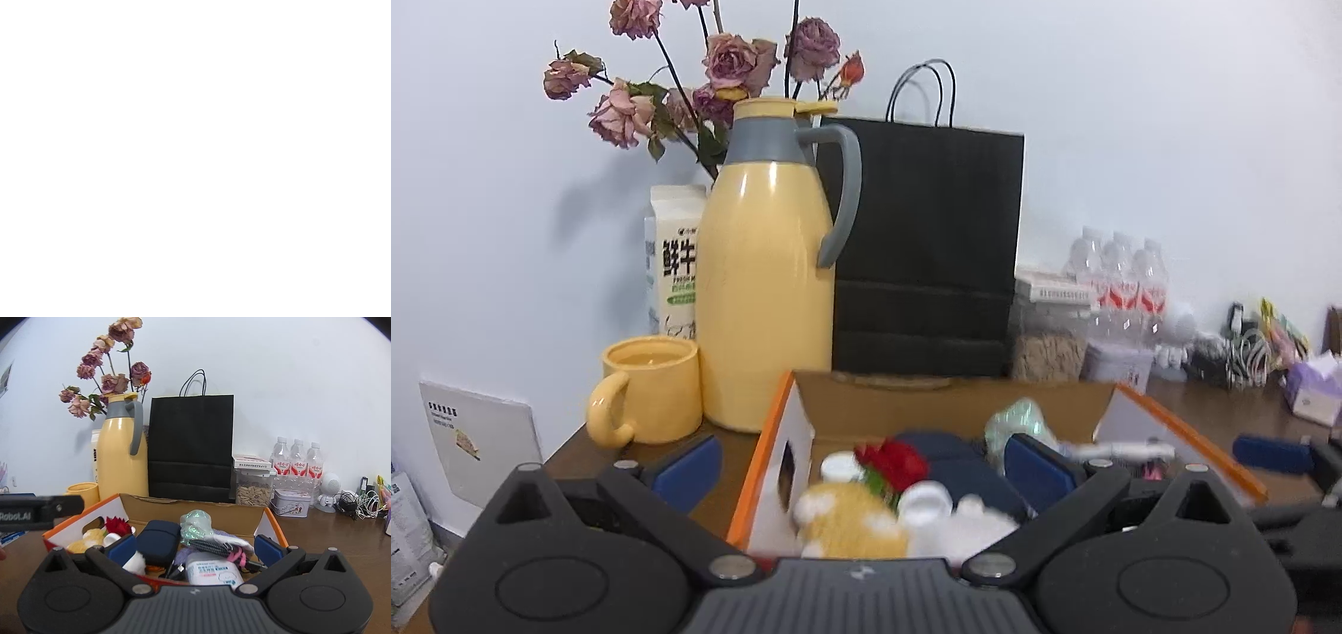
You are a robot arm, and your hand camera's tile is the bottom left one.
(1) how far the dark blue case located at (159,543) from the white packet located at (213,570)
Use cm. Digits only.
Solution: 10.4
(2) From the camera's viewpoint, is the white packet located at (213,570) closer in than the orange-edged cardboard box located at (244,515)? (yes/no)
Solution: Yes.
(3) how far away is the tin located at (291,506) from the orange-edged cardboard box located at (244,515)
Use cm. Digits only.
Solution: 20.4
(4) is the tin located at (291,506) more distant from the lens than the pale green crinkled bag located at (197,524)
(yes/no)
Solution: Yes.
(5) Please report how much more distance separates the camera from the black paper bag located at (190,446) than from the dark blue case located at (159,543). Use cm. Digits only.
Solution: 23.4
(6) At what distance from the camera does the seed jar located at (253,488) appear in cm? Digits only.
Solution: 47.9
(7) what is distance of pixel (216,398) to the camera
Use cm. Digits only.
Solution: 44.7
